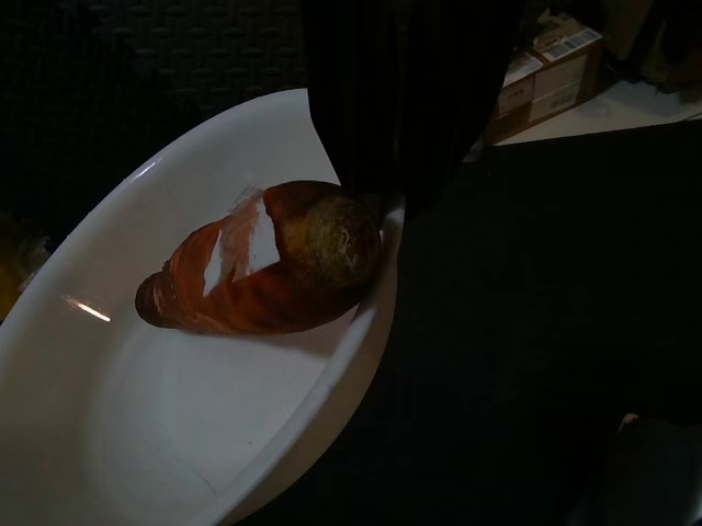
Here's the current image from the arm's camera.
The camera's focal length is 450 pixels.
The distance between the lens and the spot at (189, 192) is 201 millimeters.
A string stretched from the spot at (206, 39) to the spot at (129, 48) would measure 89 millimeters.
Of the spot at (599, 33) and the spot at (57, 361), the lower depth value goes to the spot at (57, 361).
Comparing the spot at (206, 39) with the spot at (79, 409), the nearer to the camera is the spot at (79, 409).
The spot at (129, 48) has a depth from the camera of 516 millimeters.
